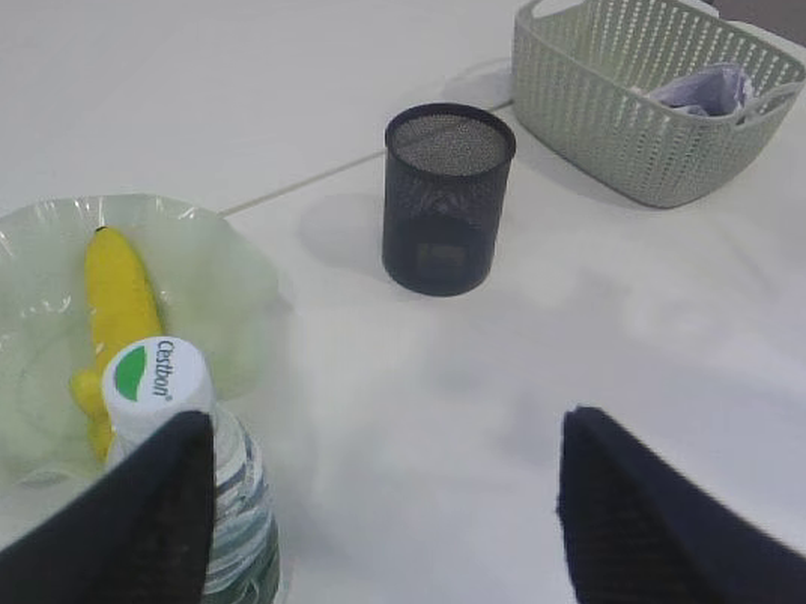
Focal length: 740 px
- Compared with the bottle at pixel <244, 529>, is the basket at pixel <615, 96> closer to the camera or farther from it?
- farther
- To place the basket at pixel <615, 96> at the bottle at pixel <244, 529>, which direction across the image would it travel, left or right?
- left
- Looking at the frame, which way is the basket at pixel <615, 96> from the bottle at pixel <244, 529>, up or down?
- up
- Is the basket at pixel <615, 96> skinnier than 13 centimeters? (Y/N)
- N
